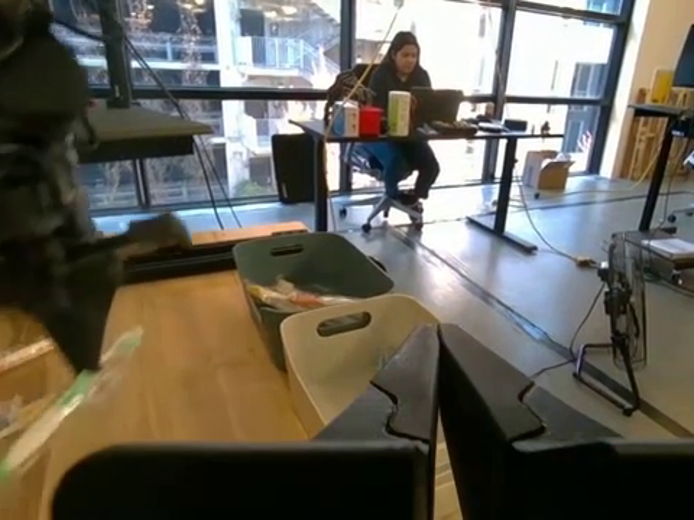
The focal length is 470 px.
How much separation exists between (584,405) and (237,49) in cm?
314.9

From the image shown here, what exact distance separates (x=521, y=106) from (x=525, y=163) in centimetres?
54.9

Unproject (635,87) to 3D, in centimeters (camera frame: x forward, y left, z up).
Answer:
(431.9, -286.1, 171.9)

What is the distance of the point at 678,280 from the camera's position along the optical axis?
102.76 inches

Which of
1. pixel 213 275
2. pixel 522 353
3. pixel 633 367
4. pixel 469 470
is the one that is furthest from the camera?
pixel 522 353

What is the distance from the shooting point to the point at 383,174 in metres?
3.085

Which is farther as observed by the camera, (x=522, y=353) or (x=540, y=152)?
(x=540, y=152)

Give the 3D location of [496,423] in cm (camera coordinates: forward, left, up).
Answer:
(6.0, -2.0, -2.2)

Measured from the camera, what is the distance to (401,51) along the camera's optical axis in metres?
2.541

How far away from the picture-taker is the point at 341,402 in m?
0.441

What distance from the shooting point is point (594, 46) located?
14.253 feet

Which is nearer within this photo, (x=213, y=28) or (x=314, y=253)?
(x=314, y=253)

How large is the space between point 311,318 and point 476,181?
418.8cm

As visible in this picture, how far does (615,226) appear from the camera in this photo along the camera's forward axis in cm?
356.3

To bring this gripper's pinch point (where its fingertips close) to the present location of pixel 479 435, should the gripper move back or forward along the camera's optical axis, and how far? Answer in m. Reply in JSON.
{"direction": "back", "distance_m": 0.039}

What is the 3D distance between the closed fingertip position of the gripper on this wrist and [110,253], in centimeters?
32.5

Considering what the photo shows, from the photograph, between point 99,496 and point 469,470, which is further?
point 469,470

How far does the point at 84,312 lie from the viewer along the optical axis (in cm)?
36.4

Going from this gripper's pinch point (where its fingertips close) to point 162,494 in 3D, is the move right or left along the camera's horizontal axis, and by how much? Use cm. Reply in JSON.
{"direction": "left", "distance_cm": 3.7}

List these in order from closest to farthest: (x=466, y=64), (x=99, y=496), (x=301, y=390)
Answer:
1. (x=99, y=496)
2. (x=301, y=390)
3. (x=466, y=64)

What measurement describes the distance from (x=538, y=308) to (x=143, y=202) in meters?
2.869

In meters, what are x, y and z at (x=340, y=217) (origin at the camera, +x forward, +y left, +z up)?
(3.607, 0.038, 0.326)

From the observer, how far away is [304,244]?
2.109 feet

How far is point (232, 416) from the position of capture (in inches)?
16.87

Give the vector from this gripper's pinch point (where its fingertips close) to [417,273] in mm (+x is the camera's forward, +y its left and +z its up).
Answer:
(2661, -403, -64)

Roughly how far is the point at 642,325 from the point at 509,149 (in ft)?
5.693

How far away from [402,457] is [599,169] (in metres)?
5.691
